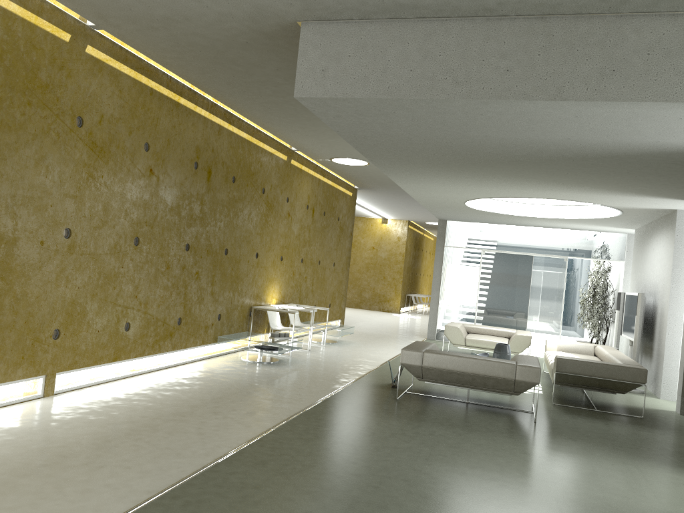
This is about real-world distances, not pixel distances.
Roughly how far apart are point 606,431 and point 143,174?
17.9 ft

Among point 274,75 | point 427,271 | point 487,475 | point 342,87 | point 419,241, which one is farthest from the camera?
point 427,271

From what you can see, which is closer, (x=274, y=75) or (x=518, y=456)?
(x=518, y=456)

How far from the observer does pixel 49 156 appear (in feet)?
16.4

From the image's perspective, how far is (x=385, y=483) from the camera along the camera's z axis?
392 centimetres

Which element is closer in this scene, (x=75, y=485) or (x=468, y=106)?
(x=75, y=485)

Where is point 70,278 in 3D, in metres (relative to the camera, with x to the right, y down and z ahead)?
(-2.45, 0.20, 5.35)

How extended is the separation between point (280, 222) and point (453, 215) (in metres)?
4.08

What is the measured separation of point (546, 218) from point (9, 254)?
9070 millimetres

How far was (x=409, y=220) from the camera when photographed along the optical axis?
67.9 feet

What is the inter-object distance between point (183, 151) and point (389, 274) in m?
14.5

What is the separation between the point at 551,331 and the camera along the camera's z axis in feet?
41.1

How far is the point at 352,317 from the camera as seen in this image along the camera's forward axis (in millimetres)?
17095

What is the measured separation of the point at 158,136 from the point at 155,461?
3742 mm

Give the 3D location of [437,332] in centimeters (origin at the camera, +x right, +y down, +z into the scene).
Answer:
(214, 171, 1324)

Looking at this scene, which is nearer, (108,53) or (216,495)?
(216,495)

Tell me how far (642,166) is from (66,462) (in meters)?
5.66

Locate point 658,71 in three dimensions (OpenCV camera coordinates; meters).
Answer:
(2.12, -1.23, 3.96)

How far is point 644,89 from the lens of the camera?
3.98 m

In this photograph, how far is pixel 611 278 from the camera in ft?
45.1

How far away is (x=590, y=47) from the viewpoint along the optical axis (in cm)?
409

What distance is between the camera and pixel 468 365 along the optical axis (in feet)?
20.7

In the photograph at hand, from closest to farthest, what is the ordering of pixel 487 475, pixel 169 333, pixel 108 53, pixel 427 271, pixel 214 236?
1. pixel 487 475
2. pixel 108 53
3. pixel 169 333
4. pixel 214 236
5. pixel 427 271
